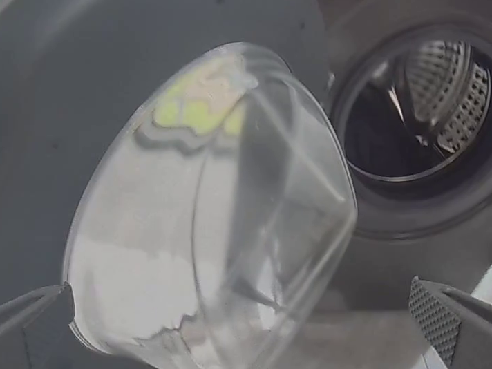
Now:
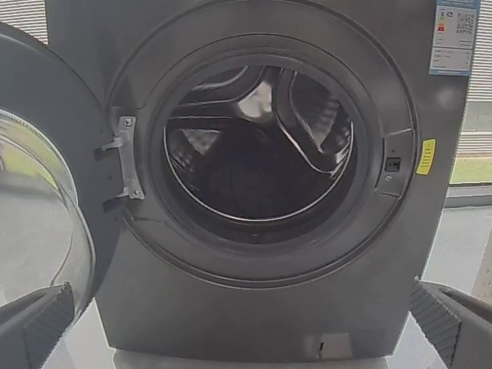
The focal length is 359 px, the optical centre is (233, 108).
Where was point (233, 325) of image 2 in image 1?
[353, 276]
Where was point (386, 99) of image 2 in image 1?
out of view
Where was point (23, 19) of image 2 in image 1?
out of view
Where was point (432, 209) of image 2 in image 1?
out of view
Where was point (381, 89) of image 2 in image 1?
out of view
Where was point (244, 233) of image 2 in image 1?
[386, 190]
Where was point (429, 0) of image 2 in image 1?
out of view
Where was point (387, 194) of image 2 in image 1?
out of view
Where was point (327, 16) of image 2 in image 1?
out of view
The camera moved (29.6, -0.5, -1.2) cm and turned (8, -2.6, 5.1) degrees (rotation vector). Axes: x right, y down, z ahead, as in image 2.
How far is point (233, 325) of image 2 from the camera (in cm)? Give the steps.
In image 1: (353, 276)
Lens distortion: too large to triangulate
Estimated depth: about 59.3 cm
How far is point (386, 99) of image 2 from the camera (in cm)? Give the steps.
In image 1: out of view, so can't triangulate
Estimated depth: about 46.2 cm
